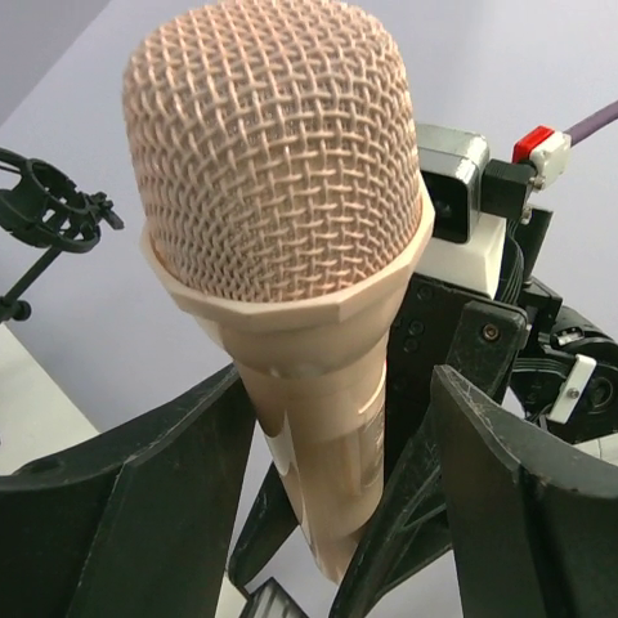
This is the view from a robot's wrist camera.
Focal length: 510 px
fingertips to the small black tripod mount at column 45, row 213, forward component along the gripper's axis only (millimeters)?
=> 199 millimeters
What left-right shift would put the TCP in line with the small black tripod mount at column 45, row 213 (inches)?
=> 8.8 inches to the left
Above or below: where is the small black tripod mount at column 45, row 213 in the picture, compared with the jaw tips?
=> above
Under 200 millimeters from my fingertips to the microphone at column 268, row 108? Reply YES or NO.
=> YES
